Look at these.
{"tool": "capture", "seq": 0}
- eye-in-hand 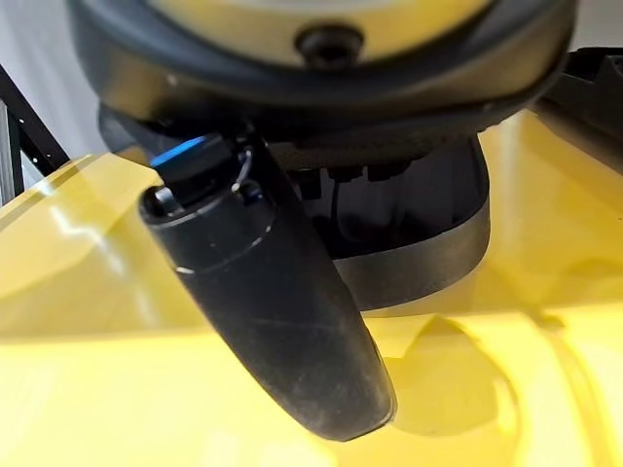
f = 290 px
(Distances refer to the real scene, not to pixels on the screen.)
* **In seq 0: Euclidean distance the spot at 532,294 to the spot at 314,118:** 13.3 centimetres
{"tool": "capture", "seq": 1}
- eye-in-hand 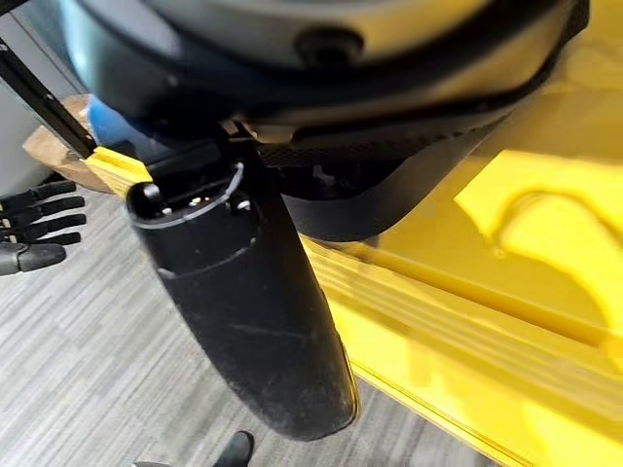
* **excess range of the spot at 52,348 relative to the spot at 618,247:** 89.9 centimetres
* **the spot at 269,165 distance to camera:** 7.1 centimetres
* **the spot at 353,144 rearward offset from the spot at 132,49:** 2.1 centimetres
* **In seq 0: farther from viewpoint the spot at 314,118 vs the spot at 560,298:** The spot at 560,298
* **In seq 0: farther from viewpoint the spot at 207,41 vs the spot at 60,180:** The spot at 60,180
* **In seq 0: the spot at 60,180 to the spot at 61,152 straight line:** 5.1 centimetres
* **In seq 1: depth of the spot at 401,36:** 4.5 centimetres
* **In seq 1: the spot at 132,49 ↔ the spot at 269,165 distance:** 3.3 centimetres
